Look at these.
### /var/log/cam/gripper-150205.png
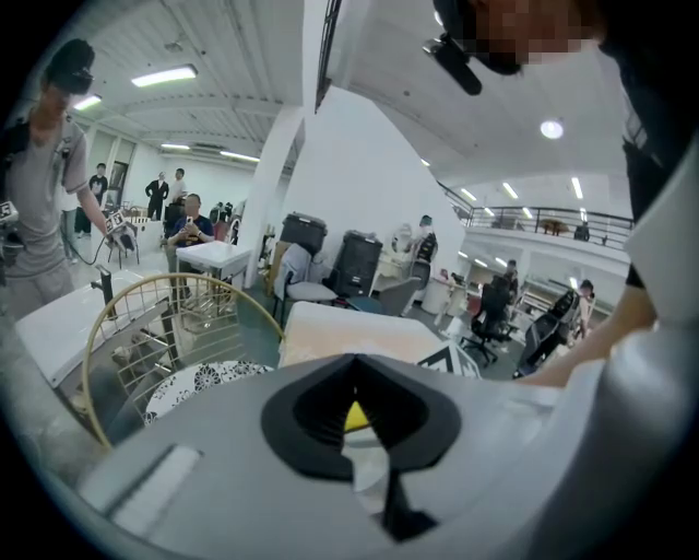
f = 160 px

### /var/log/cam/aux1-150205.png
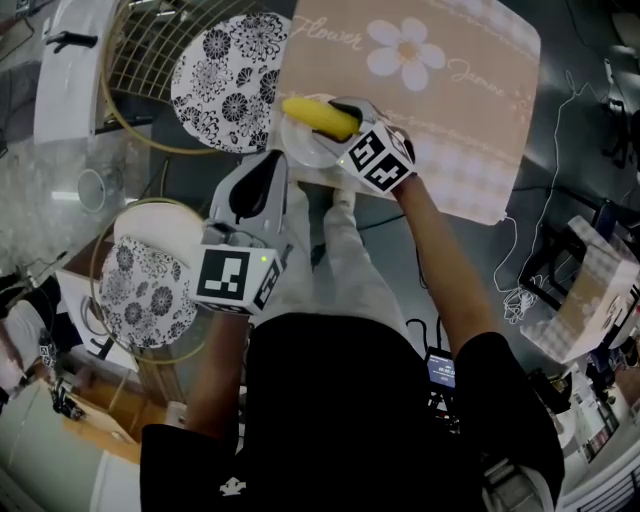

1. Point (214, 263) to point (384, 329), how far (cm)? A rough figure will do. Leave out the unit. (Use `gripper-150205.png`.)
131
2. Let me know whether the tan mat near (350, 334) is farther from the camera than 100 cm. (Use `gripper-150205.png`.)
no
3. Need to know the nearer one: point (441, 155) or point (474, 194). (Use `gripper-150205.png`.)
point (441, 155)
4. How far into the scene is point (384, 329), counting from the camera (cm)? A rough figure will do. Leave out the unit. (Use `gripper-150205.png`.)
62
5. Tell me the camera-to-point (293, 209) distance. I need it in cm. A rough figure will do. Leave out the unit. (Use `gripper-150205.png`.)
251
